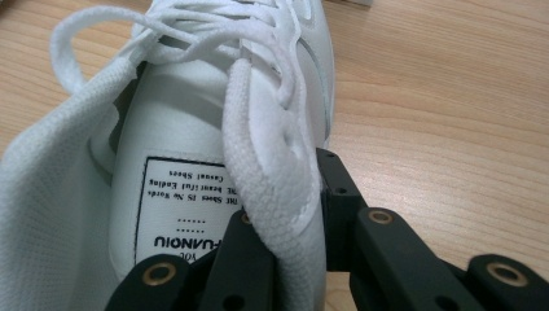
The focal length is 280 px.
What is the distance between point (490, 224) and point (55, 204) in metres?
0.195

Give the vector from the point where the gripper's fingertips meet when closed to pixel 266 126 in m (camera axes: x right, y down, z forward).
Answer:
(-0.011, -0.014, -0.039)

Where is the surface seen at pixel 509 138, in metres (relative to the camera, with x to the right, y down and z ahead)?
(0.143, -0.010, 0.170)

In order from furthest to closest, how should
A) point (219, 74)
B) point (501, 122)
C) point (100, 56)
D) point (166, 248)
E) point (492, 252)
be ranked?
point (100, 56)
point (501, 122)
point (492, 252)
point (219, 74)
point (166, 248)

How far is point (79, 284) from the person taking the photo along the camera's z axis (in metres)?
0.082

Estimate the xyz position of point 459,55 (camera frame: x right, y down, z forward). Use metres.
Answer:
(0.126, -0.068, 0.190)

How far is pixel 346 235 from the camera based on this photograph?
77 millimetres

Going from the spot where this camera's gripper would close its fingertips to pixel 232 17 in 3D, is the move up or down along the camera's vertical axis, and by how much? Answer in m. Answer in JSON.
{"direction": "up", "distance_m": 0.065}

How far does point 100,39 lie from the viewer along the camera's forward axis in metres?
0.204

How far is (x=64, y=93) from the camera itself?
19.0cm

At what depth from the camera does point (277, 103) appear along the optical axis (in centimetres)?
8.2

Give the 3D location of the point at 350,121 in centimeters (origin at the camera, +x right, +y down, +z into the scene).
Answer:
(4.8, -2.1, 17.6)

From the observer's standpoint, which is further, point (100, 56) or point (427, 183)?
point (100, 56)

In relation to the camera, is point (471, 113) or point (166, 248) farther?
point (471, 113)

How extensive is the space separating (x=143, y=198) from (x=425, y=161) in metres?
0.152

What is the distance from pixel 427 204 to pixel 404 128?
0.047 m

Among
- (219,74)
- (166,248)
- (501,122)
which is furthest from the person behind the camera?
(501,122)

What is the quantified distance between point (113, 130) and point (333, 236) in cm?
9.2

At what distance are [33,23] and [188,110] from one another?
0.633 feet

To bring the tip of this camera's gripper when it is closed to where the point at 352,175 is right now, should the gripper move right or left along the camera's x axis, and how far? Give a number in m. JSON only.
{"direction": "right", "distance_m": 0.037}

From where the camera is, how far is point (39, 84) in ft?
0.631

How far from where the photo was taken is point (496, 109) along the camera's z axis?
0.176 meters

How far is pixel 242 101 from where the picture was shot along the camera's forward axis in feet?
0.247

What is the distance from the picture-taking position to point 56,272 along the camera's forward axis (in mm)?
73

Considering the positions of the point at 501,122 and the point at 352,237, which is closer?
the point at 352,237

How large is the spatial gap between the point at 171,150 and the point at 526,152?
0.198 metres

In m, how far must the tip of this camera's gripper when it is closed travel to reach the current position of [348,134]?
0.074
